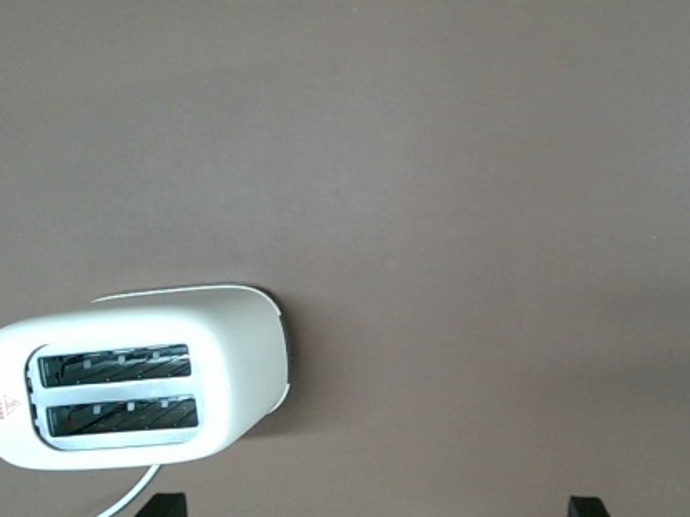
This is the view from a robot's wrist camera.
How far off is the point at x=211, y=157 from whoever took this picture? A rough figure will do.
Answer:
0.67 m
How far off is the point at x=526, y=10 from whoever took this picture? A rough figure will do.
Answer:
0.60 m
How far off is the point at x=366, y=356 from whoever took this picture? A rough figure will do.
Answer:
0.65 m
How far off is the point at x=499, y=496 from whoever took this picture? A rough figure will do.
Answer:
0.63 m
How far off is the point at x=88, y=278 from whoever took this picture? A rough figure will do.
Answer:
0.70 m
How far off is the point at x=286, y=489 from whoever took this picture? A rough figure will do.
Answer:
0.68 m
